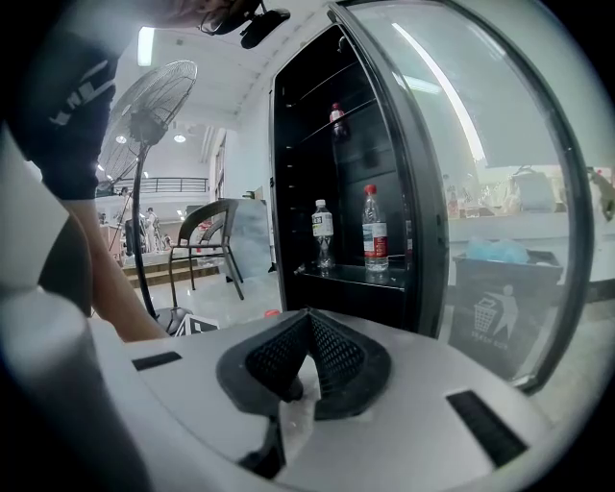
Query: quick check: pixel <244, 223> or pixel <235, 195> closer to cam?
Result: Pixel <244, 223>.
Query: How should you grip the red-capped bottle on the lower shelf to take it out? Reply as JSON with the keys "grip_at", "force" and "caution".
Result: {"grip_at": "around the middle of the body", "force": "gentle but firm", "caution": "keep it upright and avoid knocking the neighbouring bottle"}
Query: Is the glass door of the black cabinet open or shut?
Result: The glass door is open.
Query: Looking at this photo, what's the depth of the fridge seen at <336, 174>?
Result: Roughly 0.60 meters.
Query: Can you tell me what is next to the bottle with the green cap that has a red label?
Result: The bottle with the red label has a red cap, not a green one, and a bottle with a white cap stands next to it.
Query: If I'm looking through this camera, how far away is pixel <266, 357>?
Result: Roughly 0.07 meters.
